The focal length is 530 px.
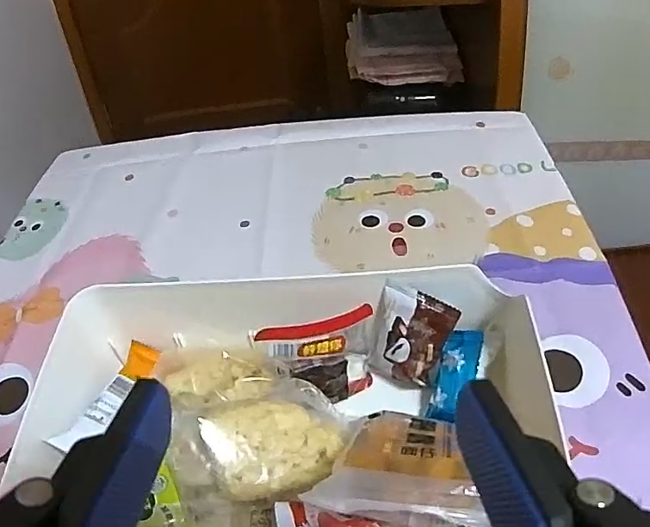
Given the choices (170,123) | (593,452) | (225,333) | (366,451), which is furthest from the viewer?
(170,123)

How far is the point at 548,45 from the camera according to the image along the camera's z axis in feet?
3.113

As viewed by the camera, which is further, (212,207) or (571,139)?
(571,139)

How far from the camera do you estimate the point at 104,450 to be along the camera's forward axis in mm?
91

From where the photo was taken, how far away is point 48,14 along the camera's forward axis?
1398mm

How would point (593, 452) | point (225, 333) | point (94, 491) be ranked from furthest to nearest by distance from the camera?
1. point (225, 333)
2. point (593, 452)
3. point (94, 491)

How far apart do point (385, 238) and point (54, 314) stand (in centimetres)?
33.2

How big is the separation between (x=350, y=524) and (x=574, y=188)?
1180 millimetres

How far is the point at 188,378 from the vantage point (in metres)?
0.351

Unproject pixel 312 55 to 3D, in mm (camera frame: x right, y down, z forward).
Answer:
(-37, -678, 1626)

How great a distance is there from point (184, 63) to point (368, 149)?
126.8 cm

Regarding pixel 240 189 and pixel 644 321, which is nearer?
pixel 240 189

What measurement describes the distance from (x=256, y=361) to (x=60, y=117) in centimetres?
150.4

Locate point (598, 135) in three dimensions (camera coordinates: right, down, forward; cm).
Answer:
(64.4, -29.6, 109.3)

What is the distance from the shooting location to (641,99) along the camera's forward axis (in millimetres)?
1020

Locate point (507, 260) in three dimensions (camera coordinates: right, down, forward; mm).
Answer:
(165, -2, 458)

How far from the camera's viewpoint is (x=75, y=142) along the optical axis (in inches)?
63.54

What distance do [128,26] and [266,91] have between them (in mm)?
526

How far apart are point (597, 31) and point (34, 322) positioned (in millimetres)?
1110

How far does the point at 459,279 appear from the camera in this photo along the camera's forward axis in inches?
13.56

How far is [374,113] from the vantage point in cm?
132.2

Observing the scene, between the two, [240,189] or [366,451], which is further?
[240,189]

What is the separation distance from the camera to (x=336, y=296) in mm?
354
